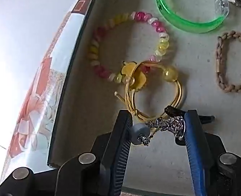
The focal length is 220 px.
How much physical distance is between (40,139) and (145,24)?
0.145m

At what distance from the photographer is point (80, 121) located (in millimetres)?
188

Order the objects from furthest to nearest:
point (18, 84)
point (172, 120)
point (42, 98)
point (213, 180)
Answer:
point (18, 84) → point (42, 98) → point (172, 120) → point (213, 180)

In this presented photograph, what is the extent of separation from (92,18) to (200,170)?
149 mm

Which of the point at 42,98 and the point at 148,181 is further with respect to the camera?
the point at 42,98

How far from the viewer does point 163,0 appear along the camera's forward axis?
0.620 feet

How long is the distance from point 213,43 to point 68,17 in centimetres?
15.0

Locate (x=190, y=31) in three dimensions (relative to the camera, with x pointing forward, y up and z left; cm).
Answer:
(19.3, 6.1, -6.5)

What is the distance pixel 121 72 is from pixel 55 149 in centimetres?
8.0

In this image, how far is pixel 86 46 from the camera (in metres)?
0.182

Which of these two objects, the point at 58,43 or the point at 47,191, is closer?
the point at 47,191

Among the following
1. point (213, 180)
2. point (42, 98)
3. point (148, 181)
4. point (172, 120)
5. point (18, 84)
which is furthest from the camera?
point (18, 84)

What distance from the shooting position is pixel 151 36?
19.7 cm

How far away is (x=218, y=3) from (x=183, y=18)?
40 mm

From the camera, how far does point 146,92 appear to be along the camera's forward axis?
189 mm

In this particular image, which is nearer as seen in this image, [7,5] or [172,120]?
[172,120]

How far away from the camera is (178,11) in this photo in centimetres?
20.0

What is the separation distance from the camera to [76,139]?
0.186 meters

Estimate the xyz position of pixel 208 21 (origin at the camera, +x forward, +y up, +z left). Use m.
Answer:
(0.198, 0.075, -0.086)

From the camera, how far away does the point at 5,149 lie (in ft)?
2.548

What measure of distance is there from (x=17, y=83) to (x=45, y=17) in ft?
0.950

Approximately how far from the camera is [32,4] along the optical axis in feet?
2.814

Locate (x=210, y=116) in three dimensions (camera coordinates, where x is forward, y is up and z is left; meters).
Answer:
(0.183, -0.017, -0.077)
